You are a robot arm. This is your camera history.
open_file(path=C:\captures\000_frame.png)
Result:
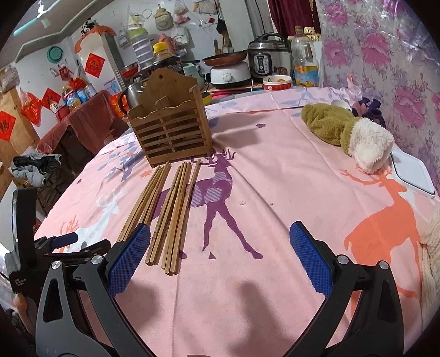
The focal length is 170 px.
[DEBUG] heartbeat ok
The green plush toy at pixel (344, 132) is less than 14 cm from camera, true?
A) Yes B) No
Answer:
B
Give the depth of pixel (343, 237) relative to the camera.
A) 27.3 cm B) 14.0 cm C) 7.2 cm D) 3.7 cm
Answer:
B
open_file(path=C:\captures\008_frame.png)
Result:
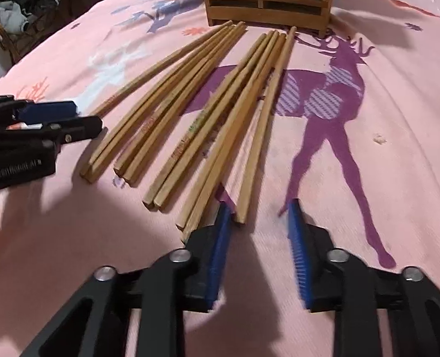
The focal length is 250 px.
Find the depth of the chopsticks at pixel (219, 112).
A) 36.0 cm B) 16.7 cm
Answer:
B
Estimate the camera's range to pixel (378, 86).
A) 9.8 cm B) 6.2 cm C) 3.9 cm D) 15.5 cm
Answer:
D
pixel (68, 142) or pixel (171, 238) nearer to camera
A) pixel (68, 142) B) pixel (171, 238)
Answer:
B
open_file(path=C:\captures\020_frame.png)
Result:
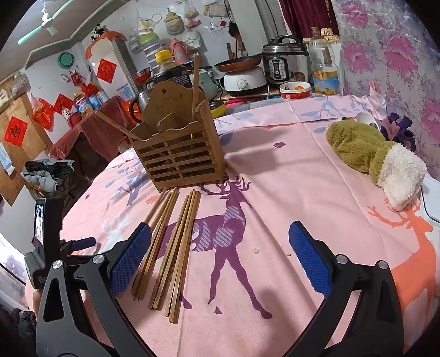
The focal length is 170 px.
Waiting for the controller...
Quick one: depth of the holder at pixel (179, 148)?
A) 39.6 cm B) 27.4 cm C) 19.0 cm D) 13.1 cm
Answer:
B
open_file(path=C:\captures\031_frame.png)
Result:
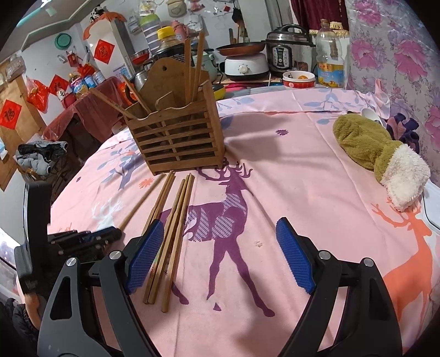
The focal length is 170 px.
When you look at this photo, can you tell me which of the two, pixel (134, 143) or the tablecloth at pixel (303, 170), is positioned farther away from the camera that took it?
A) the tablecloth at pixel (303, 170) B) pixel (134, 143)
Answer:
B
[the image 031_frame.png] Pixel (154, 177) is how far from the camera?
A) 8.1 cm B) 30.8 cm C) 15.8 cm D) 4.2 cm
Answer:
B
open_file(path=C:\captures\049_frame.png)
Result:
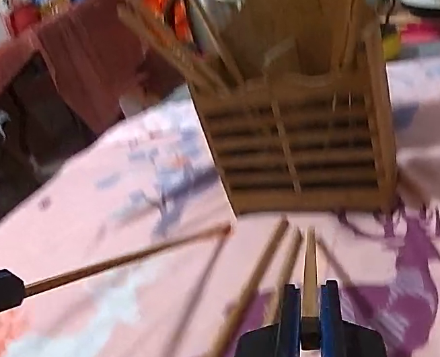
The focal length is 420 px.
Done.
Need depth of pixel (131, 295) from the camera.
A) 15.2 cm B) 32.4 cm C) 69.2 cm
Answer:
B
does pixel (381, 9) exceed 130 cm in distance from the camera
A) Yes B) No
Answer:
B
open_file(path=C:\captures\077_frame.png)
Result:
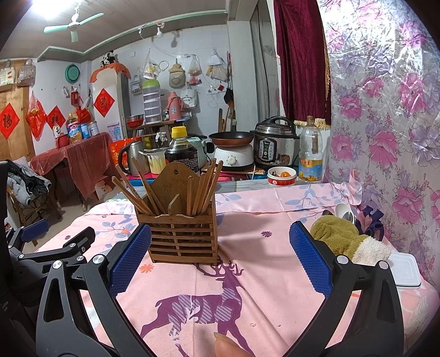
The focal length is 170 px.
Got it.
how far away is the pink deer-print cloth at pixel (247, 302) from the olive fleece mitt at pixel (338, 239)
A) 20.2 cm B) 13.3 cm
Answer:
A
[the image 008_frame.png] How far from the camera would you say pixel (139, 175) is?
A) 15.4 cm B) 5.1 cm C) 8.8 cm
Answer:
A
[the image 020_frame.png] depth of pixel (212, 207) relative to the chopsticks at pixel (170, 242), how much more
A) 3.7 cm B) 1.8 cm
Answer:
A
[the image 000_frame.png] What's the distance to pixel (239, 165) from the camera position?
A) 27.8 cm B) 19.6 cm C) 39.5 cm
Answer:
A
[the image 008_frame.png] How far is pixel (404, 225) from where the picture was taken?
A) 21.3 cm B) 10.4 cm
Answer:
B
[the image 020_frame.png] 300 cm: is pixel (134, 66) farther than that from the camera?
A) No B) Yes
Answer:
A
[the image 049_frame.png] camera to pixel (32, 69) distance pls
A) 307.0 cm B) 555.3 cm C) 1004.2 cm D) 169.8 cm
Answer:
D
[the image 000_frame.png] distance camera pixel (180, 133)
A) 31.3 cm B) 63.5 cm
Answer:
A
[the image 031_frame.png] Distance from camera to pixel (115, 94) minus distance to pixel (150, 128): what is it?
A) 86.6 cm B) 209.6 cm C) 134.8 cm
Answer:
C
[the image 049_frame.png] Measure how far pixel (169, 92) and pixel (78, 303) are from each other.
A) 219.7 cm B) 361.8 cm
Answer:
A
